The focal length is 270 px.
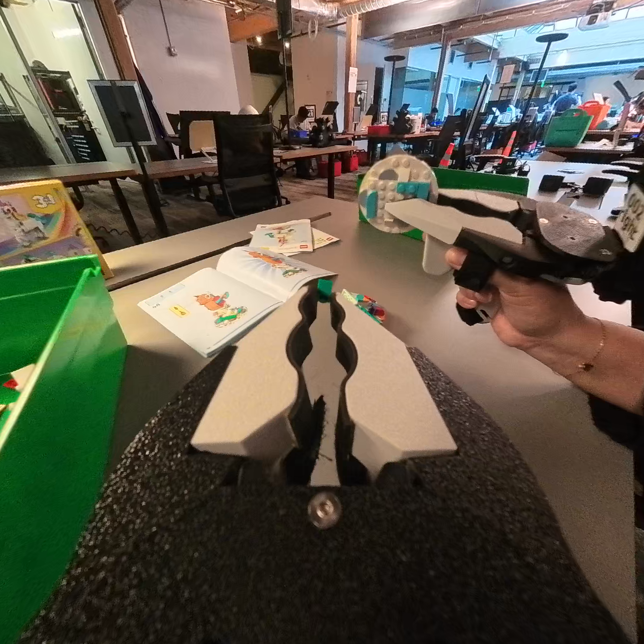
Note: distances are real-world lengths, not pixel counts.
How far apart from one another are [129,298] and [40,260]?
122 millimetres

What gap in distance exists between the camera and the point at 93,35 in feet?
13.329

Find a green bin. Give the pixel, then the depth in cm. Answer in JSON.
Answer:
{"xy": [52, 348], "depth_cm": 15.4}

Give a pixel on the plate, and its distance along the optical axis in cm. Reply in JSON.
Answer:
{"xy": [390, 174], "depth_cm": 21.0}

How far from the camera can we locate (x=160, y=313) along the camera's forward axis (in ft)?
1.171

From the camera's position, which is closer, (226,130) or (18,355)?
(18,355)

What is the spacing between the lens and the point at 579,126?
9.266ft

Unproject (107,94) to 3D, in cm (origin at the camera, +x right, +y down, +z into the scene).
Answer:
(-120.4, -127.7, 151.4)

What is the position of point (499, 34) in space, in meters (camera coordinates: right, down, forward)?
(3.205, -5.194, 4.885)

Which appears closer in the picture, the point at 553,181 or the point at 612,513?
the point at 612,513

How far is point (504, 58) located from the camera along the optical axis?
191.88 inches

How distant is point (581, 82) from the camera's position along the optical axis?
4325 mm

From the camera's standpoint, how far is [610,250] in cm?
18.4

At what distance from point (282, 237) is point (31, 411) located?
0.505 meters

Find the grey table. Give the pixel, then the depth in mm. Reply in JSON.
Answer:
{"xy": [435, 348], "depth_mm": 297}

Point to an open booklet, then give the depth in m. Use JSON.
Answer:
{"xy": [216, 296], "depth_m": 0.376}

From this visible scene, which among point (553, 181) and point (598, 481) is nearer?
point (598, 481)

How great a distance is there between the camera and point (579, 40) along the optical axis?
4.279 m

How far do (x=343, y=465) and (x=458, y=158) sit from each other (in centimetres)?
291.1

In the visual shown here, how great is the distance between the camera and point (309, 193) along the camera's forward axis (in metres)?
4.414

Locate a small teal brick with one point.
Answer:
(324, 287)

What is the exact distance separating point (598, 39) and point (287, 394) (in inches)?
290.14
